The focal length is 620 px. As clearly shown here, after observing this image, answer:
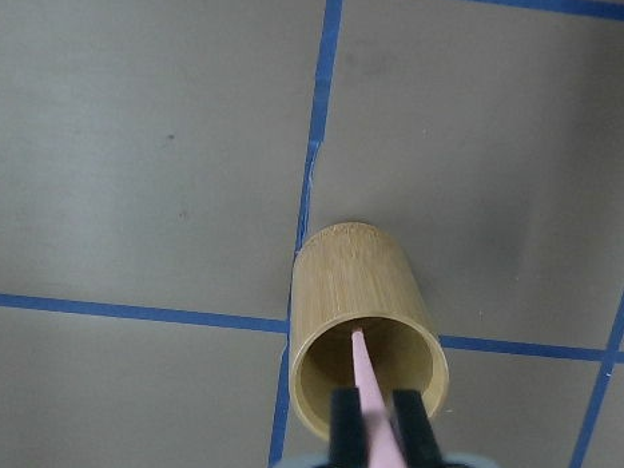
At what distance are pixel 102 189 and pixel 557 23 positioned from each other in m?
0.305

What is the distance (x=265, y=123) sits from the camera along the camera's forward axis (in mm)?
392

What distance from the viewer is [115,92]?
1.263 ft

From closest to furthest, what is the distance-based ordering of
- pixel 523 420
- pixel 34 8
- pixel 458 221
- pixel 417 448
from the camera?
pixel 417 448 < pixel 34 8 < pixel 458 221 < pixel 523 420

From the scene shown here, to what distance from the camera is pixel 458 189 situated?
408mm

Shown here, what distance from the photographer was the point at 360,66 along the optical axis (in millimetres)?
378

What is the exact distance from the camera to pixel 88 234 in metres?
0.420

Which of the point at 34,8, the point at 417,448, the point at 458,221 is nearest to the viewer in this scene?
the point at 417,448

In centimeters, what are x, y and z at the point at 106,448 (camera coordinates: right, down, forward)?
(-15.6, 16.3, 48.5)

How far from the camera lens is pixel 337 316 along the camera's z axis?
0.303m

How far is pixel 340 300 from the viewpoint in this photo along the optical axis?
1.042ft

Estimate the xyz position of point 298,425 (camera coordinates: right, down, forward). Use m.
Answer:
(-0.010, 0.145, 0.478)

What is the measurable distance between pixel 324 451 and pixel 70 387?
195mm

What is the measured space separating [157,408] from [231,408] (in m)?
0.055

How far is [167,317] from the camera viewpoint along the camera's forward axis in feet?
1.453

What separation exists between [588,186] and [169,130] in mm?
277

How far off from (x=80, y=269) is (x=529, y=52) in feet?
1.069

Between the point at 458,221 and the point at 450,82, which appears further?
the point at 458,221

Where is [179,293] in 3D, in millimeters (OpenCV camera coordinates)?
(-92, 41, 436)

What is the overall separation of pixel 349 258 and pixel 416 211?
77mm

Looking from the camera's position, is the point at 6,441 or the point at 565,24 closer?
the point at 565,24

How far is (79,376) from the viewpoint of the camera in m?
0.461

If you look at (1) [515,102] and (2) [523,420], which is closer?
(1) [515,102]
